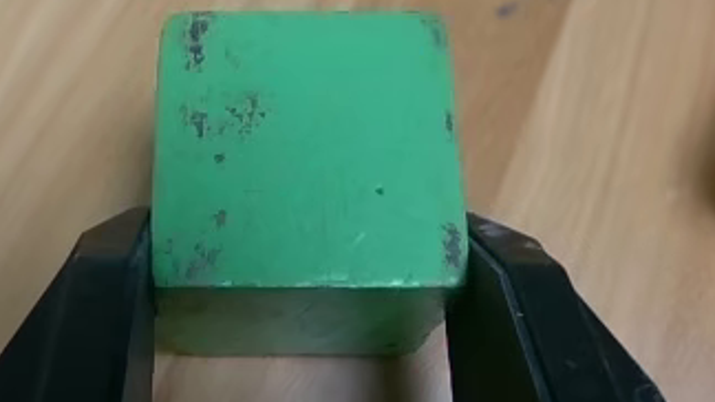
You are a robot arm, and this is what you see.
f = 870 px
(1) The green block at (310, 175) — depth? Roughly is fine.
Solution: 10 centimetres.
(2) From this photo, how wide is the green block at (310, 175)? Roughly is fine.
Solution: 4 centimetres.
